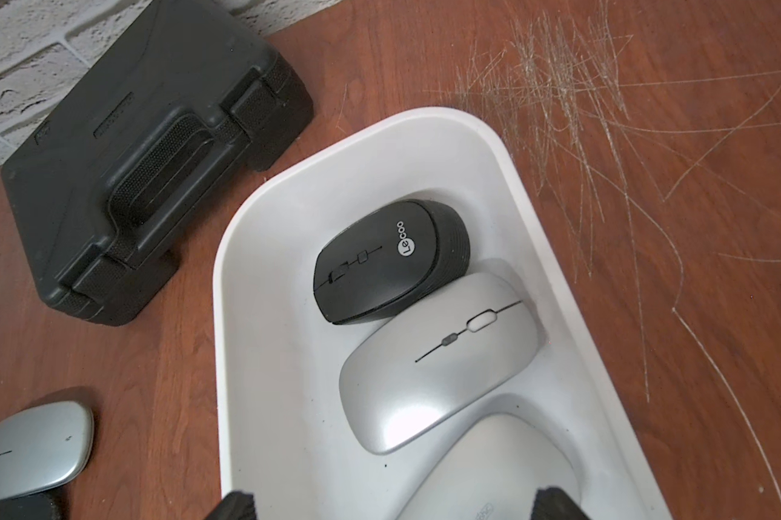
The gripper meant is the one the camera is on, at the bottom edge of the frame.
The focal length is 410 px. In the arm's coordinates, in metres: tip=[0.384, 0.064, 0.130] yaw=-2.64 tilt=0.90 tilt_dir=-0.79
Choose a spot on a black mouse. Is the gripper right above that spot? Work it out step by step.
Black mouse: pixel (401, 252)
Where the gripper would land: (472, 490)
Gap right in the image ≈ -0.031 m
Gap up in the image ≈ 0.112 m
Image right, in the arm's axes = (cos(yaw), sin(yaw)) = (cos(-2.64), sin(-2.64)) = (-0.877, -0.481)
Image up, in the arm's axes = (-sin(yaw), cos(yaw)) = (0.481, -0.877)
Move = gap right × image right + gap up × image up = -0.031 × (-0.877, -0.481) + 0.112 × (0.481, -0.877) = (0.081, -0.083) m
Target = tip + move = (0.384, 0.064) + (0.081, -0.083) = (0.465, -0.019) m
Length of the move = √(0.081² + (-0.083)²) = 0.116 m
Lined up (within 0.02 m)? 0.116 ≥ 0.02, so no
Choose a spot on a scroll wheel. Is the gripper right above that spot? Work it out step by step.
Scroll wheel: pixel (486, 318)
Where the gripper would land: (472, 490)
Gap right in the image ≈ 0.012 m
Gap up in the image ≈ 0.073 m
Image right, in the arm's axes = (cos(yaw), sin(yaw)) = (cos(-2.64), sin(-2.64)) = (-0.877, -0.481)
Image up, in the arm's axes = (-sin(yaw), cos(yaw)) = (0.481, -0.877)
Move = gap right × image right + gap up × image up = 0.012 × (-0.877, -0.481) + 0.073 × (0.481, -0.877) = (0.025, -0.070) m
Target = tip + move = (0.384, 0.064) + (0.025, -0.070) = (0.409, -0.006) m
Length of the move = √(0.025² + (-0.070)²) = 0.074 m
Lined up (within 0.02 m)? 0.074 ≥ 0.02, so no
